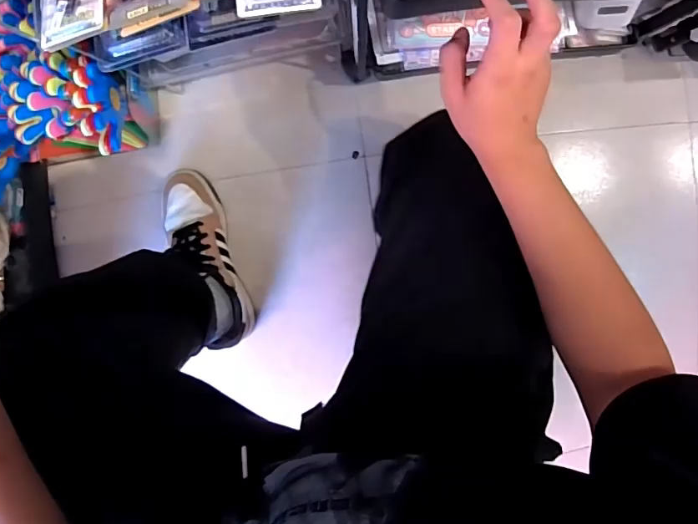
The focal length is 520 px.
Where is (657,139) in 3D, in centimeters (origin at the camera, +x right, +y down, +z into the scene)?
(55.9, -22.1, 79.7)

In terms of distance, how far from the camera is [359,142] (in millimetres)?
804

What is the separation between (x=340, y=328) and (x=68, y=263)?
0.52 m

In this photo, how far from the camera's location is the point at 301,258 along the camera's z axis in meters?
0.83

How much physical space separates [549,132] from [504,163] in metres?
0.50

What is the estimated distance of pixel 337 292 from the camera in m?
0.84

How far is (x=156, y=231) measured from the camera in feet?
2.74

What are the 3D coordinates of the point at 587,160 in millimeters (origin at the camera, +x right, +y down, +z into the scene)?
(417, -177, 825)

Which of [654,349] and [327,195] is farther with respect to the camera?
[327,195]

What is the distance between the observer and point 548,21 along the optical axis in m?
0.32

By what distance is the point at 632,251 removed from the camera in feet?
2.82

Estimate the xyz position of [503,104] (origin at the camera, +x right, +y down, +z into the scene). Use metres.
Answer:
(0.122, -0.126, 0.384)

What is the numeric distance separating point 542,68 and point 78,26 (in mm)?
401

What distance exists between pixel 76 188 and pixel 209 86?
0.31 metres

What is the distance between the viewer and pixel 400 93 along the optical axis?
0.78 meters

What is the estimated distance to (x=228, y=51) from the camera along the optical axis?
2.476 feet

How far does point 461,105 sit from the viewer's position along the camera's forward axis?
15.64 inches

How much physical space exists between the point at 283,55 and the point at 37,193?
1.569 ft

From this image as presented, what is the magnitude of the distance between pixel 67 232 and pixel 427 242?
2.262 feet
